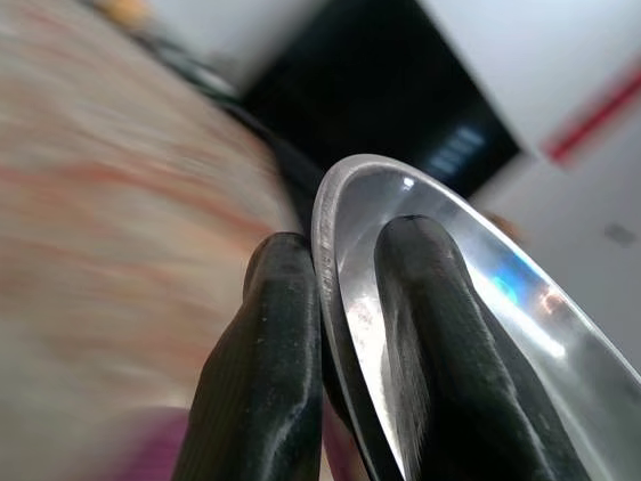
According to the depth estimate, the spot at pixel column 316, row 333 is 66 mm from the camera.
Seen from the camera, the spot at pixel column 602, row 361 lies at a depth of 200 mm.
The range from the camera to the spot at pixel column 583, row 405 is 199 mm.
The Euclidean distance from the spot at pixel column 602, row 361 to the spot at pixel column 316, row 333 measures 185 mm.
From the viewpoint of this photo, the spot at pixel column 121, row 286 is 312 mm away.
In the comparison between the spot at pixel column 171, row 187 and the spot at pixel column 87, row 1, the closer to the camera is the spot at pixel column 171, row 187.
